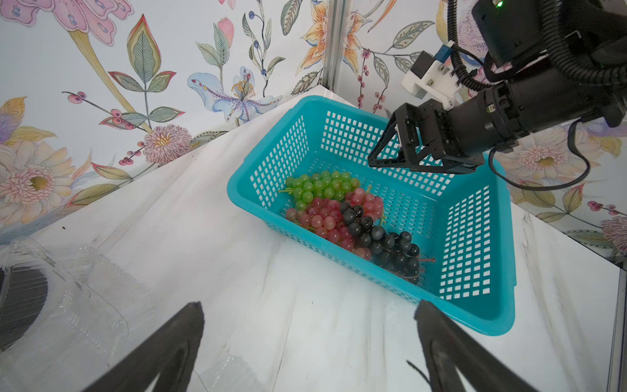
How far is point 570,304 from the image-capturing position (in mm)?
328

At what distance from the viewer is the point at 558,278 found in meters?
0.351

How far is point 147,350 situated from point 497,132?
28.8 centimetres

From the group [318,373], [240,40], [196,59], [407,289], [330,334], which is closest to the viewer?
[407,289]

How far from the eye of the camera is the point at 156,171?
1.406 ft

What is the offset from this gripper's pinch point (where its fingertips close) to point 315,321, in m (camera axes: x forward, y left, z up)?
(0.203, -0.006, -0.115)

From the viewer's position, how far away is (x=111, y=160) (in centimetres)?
37.7

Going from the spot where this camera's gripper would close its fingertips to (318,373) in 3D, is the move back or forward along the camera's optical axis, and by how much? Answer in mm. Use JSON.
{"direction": "forward", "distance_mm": 171}

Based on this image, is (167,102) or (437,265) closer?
(437,265)

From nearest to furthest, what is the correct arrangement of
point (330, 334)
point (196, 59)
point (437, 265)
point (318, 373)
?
1. point (318, 373)
2. point (330, 334)
3. point (437, 265)
4. point (196, 59)

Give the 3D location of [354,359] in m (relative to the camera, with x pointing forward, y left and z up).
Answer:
(0.276, -0.055, -0.198)

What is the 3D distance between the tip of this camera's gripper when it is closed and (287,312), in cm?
23.5

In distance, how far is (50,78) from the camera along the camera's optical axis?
27.7cm

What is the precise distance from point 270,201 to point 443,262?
29.0cm

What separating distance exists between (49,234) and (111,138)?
0.168m

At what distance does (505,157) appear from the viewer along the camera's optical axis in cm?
45.9

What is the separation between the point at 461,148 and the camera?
24.0 cm

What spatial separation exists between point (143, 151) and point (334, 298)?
16.34 inches

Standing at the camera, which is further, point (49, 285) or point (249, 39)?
point (249, 39)

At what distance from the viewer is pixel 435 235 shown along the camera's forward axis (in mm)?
380

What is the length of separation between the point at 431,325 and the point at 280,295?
0.862 ft

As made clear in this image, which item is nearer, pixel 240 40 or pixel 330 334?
pixel 330 334

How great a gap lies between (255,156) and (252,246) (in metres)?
0.134

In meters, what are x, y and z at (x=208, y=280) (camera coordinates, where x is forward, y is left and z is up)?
(0.320, 0.150, -0.122)

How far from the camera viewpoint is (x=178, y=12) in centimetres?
33.4

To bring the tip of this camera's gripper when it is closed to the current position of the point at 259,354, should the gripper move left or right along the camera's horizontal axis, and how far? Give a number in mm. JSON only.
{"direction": "left", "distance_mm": 65}

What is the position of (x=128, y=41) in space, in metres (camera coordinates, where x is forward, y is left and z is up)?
(0.311, 0.259, 0.198)
